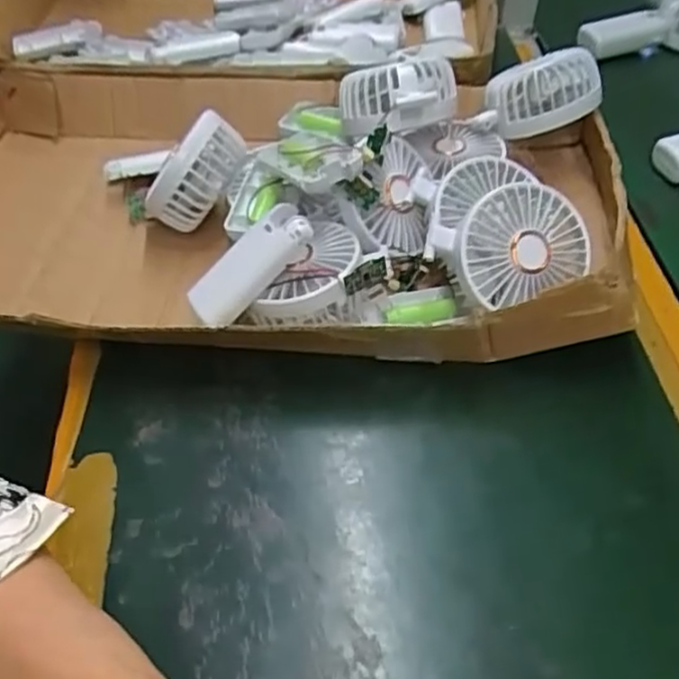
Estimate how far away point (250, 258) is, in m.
0.433
